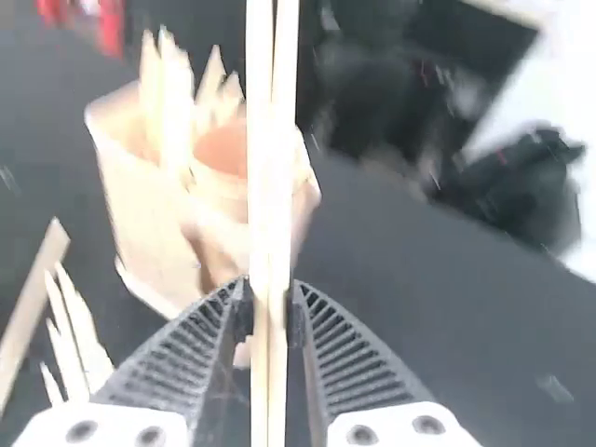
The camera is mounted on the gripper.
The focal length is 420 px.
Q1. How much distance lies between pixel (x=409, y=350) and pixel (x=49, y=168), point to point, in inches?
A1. about 15.8 inches

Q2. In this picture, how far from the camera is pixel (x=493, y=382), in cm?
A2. about 36.8 centimeters

